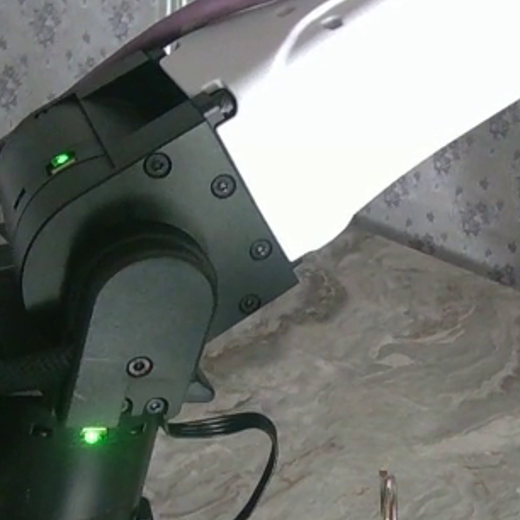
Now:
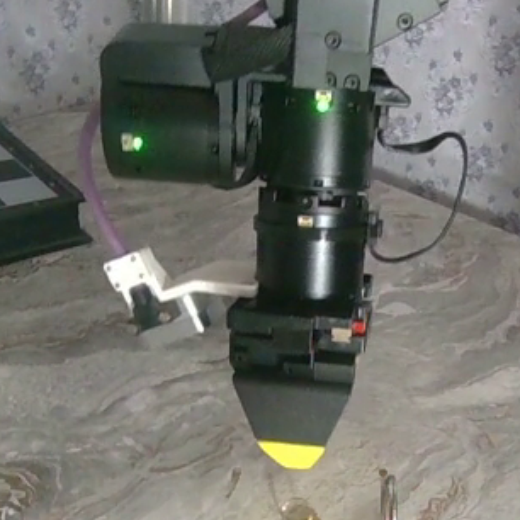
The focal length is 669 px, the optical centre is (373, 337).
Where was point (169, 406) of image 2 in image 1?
[178, 455]
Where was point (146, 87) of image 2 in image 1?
moved
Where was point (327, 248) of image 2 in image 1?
moved
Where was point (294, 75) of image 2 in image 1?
moved
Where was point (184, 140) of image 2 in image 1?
moved
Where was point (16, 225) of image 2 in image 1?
hidden
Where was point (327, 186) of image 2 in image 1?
moved
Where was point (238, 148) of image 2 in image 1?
moved
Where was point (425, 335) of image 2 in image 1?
[424, 385]
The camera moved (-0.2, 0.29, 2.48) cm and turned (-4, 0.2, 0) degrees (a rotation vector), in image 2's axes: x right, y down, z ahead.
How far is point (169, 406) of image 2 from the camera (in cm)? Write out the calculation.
In image 1: (178, 455)
Lens distortion: small
With the camera's turn undone = (178, 455) rotated by (4, -0.2, 0) degrees = (177, 407)
Disparity in x = 177 − 169 = 8 px, too small to triangulate
Depth by eye ≈ 44.2 cm
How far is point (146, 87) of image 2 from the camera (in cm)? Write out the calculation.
In image 1: it moved, so can't triangulate
Depth by eye ≈ 28.5 cm
